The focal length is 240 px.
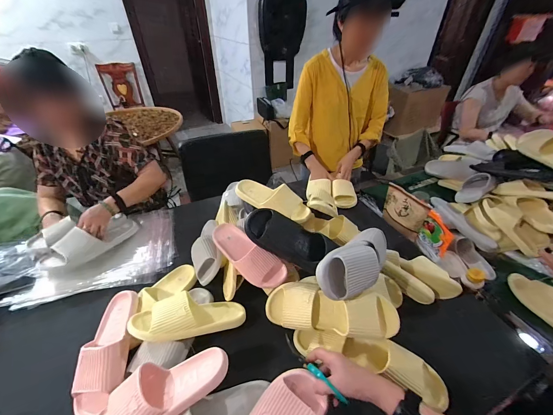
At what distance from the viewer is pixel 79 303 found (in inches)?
29.09

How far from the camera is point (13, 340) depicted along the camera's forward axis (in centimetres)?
66.1

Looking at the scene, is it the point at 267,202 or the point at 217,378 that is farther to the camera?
the point at 267,202

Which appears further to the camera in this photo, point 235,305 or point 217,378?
point 235,305

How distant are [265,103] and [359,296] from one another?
2.55 m

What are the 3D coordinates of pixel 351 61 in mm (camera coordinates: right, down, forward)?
(333, -645, 1077)

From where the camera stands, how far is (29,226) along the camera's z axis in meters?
1.40

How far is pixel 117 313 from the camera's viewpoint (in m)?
0.61

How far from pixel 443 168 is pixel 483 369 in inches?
38.03

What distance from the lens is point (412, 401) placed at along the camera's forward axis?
1.253 feet

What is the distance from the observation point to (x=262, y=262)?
2.101ft

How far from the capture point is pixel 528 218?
37.28 inches

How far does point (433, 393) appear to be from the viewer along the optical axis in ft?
1.53

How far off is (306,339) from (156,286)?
0.46 meters

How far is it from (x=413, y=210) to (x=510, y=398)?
564 mm

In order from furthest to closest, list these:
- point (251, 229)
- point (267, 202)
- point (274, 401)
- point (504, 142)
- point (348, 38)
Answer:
1. point (504, 142)
2. point (348, 38)
3. point (267, 202)
4. point (251, 229)
5. point (274, 401)

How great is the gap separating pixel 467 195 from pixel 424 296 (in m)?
0.66

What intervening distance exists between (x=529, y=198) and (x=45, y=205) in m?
1.95

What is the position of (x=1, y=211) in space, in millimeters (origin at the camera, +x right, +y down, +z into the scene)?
(-1456, 21, 1288)

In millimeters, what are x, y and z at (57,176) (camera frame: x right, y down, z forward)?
(-922, -132, 1026)

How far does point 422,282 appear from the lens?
0.66 meters

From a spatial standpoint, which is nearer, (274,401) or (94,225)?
(274,401)

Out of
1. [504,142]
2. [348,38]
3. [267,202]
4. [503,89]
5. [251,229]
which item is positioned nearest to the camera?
[251,229]
